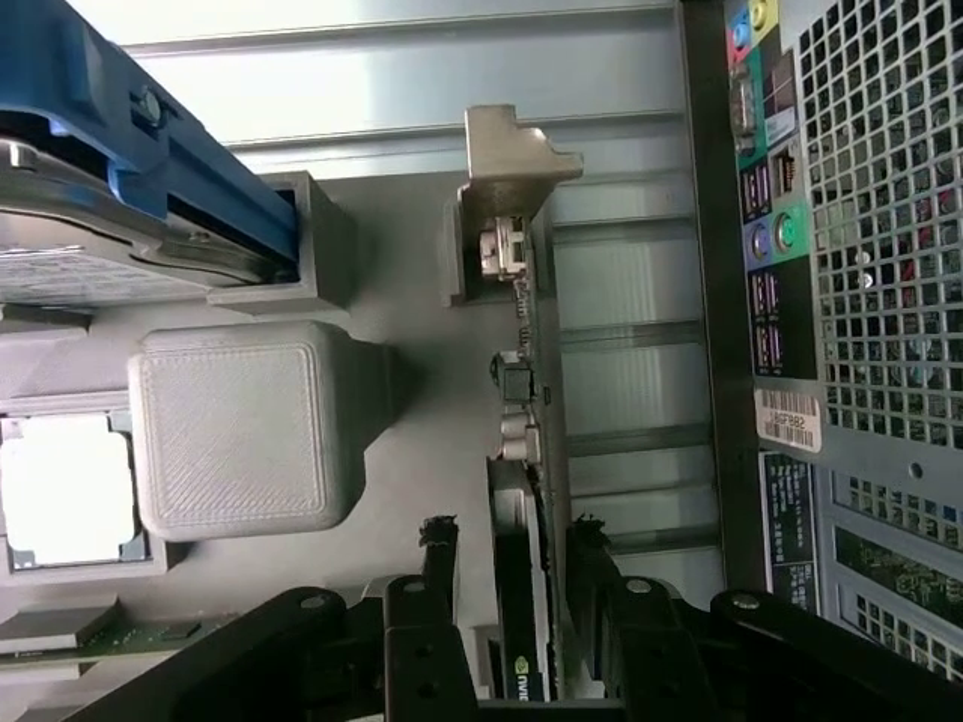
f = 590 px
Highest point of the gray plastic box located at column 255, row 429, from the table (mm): 142
